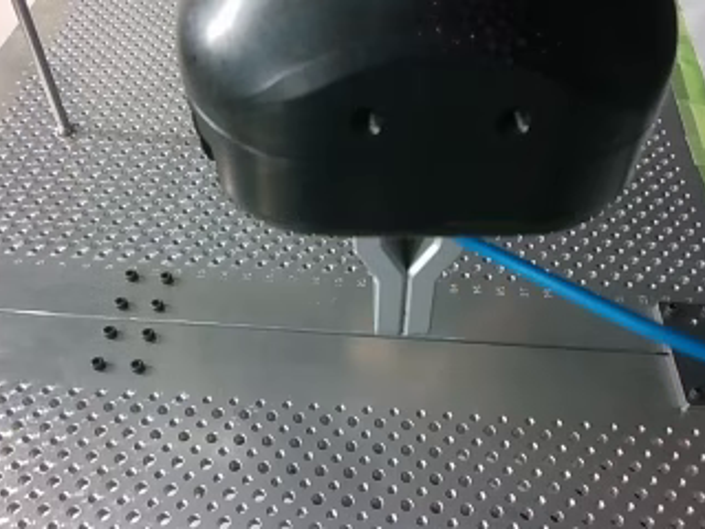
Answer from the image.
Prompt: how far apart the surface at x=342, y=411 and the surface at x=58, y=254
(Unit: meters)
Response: 0.295 m

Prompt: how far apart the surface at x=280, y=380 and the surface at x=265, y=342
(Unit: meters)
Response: 0.038 m

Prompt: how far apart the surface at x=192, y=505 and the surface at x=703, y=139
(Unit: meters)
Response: 0.627 m

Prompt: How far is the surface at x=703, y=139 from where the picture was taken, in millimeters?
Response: 719 mm

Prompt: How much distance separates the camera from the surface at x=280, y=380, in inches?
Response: 20.1 in

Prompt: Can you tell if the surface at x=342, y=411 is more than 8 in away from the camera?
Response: yes

